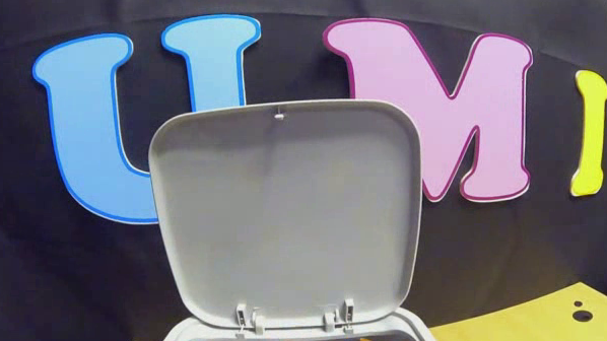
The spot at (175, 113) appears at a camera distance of 39 centimeters.
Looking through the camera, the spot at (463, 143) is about 44 centimeters away.
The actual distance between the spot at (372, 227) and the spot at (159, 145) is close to 17 centimeters.
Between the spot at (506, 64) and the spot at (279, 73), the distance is 36 centimeters.
